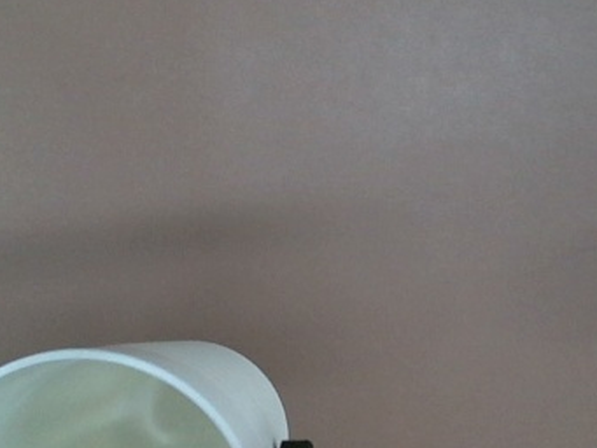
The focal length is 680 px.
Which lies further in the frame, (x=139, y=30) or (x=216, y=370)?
(x=139, y=30)

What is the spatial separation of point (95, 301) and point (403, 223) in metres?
0.207

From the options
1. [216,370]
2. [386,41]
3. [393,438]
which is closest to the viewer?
[216,370]

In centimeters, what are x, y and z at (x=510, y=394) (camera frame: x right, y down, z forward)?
(14.2, 11.4, 44.7)

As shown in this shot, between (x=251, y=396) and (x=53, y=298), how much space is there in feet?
0.992

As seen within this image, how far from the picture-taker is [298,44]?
0.422 meters

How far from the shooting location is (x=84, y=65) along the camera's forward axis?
16.85 inches

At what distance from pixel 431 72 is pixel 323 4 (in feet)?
0.261

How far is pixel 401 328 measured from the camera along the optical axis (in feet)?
1.454

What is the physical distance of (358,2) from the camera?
418 mm

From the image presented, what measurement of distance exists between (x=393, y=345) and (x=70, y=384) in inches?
10.80

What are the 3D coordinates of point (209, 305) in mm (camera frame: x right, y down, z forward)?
(-58, 53, 445)

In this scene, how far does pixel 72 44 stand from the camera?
42.7 cm

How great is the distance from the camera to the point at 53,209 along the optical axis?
17.34 inches

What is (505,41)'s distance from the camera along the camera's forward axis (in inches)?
16.46

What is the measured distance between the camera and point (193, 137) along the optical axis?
1.416ft

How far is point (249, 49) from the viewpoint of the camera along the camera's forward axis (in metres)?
0.424

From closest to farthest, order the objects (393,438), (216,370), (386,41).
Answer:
(216,370), (386,41), (393,438)

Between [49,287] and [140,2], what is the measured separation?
7.56 inches

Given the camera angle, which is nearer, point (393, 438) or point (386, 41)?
point (386, 41)

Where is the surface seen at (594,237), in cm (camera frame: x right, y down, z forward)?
(19.1, 0.8, 43.2)

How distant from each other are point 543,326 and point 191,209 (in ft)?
0.794
